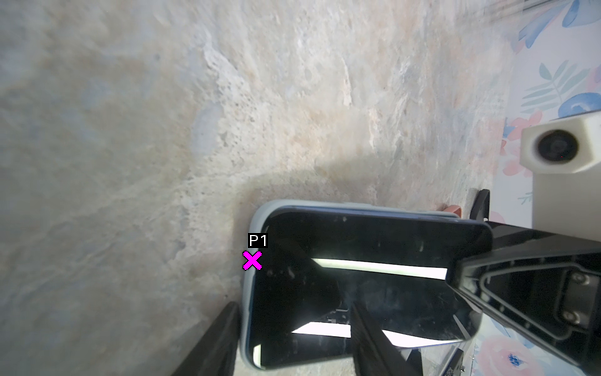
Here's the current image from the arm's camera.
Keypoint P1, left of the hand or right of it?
Left
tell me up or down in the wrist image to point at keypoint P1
Up
